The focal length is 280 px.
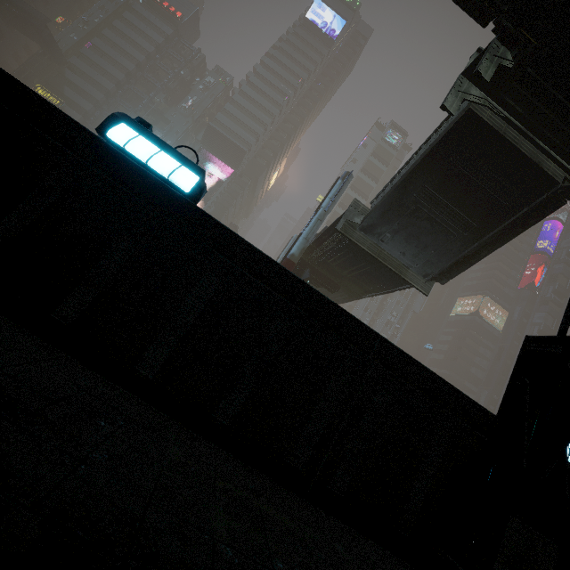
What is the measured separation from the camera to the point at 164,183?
129 inches

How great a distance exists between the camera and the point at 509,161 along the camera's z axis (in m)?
9.97

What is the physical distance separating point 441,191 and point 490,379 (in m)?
76.5

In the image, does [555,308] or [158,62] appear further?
[555,308]

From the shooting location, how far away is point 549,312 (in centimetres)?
6962

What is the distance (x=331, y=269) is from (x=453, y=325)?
7307 cm

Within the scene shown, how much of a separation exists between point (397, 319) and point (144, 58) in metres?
76.8

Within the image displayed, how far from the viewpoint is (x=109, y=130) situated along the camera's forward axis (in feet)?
10.5

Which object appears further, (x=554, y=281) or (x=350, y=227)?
(x=554, y=281)

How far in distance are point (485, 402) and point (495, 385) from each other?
4.71 m

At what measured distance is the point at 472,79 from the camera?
30.6ft

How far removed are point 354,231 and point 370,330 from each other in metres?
10.5

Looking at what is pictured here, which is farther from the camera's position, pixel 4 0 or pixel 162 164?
pixel 4 0

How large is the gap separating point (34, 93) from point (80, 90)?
2801 inches

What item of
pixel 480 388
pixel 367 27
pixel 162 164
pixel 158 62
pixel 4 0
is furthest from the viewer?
pixel 367 27

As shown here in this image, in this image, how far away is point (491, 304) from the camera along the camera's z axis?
7450cm

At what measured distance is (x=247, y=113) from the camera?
5903cm

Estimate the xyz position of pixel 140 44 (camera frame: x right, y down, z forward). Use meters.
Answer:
(-29.22, -48.63, 57.53)

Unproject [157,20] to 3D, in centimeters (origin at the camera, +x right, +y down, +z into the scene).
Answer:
(-2654, -5503, 5919)

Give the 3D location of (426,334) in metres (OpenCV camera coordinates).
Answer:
(39.53, 13.84, 79.81)

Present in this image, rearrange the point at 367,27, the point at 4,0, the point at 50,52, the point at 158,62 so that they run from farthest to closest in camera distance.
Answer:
the point at 367,27, the point at 158,62, the point at 50,52, the point at 4,0

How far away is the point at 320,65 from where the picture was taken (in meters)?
67.7

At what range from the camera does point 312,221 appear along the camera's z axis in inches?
760
